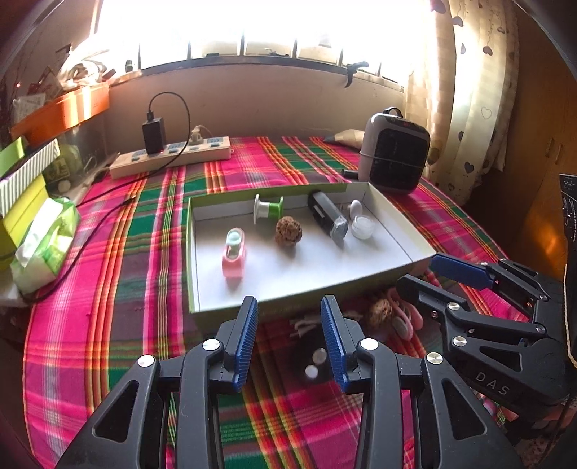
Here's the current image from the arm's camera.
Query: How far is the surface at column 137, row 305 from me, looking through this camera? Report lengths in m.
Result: 0.165
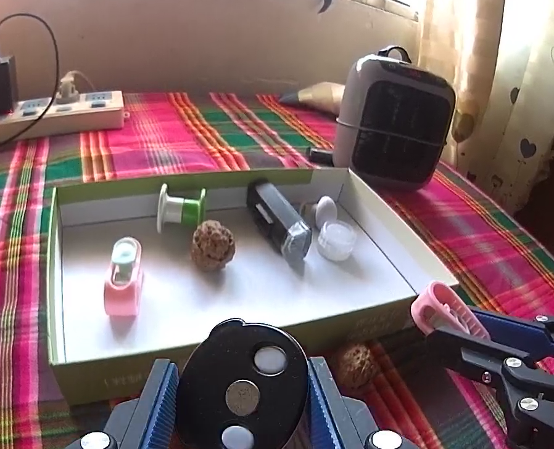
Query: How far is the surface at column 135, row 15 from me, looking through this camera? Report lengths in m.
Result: 0.504
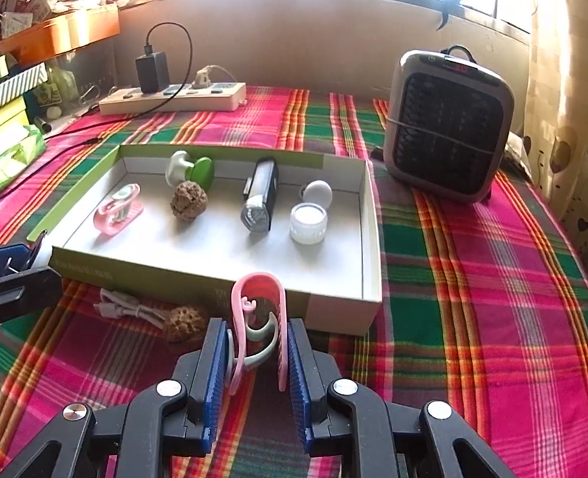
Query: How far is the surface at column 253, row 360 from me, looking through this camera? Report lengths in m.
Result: 0.114
